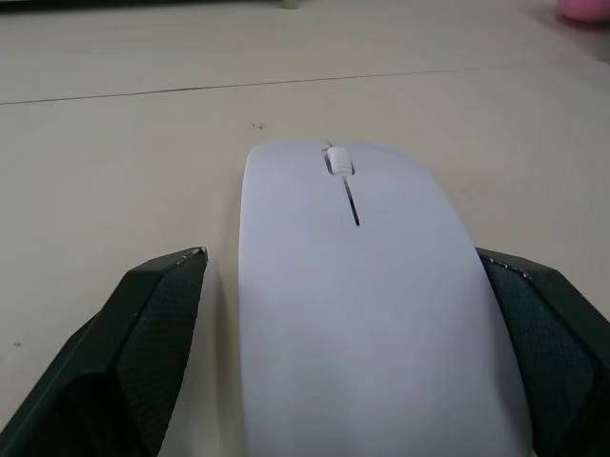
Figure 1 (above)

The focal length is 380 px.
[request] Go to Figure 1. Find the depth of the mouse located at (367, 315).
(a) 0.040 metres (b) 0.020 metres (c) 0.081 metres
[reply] c
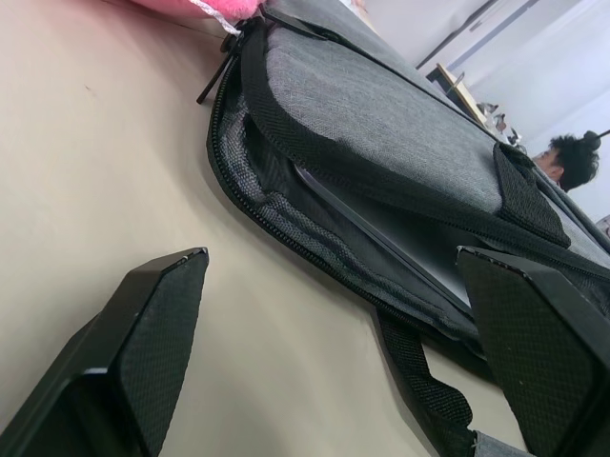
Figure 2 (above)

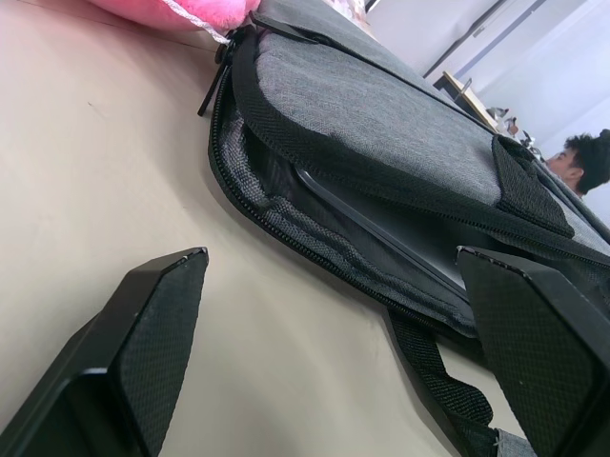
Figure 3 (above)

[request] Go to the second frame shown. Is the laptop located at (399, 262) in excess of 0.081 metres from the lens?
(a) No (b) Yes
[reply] b
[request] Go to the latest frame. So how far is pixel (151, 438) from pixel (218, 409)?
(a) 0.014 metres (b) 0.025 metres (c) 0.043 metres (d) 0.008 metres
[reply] b
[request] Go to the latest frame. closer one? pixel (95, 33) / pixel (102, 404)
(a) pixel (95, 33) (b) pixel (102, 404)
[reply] b
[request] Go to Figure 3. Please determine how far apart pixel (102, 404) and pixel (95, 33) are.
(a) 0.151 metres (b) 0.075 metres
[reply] a
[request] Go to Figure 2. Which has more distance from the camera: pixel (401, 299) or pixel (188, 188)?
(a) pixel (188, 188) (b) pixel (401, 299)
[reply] b
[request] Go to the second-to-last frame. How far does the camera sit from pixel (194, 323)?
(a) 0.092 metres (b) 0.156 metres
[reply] a
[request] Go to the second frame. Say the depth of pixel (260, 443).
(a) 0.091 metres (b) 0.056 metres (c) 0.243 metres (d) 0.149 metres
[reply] a
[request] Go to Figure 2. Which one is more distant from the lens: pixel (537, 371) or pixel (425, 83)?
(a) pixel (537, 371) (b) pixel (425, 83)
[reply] b
